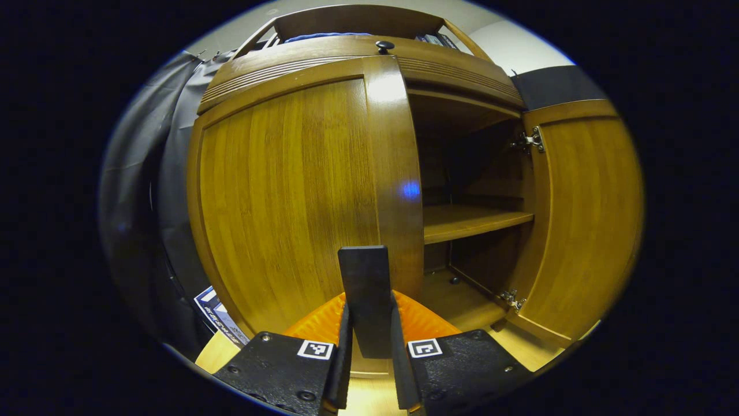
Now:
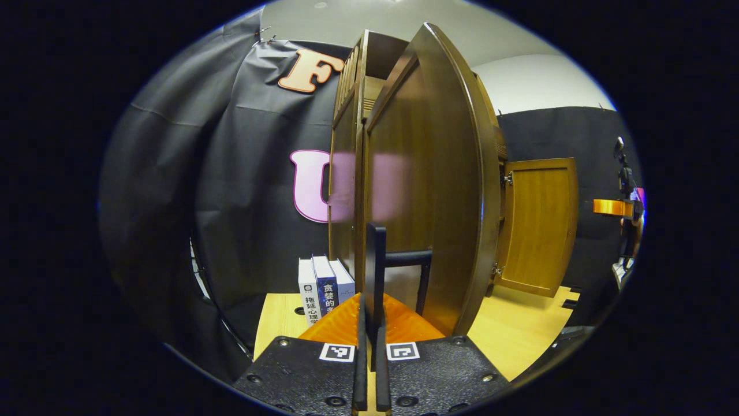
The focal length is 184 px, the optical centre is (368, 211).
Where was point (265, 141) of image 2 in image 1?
hidden
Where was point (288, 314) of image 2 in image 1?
hidden
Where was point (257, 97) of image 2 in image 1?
hidden
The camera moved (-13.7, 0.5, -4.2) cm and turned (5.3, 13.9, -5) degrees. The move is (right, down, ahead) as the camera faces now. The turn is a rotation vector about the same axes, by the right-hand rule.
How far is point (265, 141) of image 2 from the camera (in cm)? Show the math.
In image 1: hidden, so can't triangulate
Estimated depth ~ 44.8 cm
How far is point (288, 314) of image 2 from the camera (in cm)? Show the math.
In image 1: hidden, so can't triangulate
Estimated depth ~ 39.6 cm
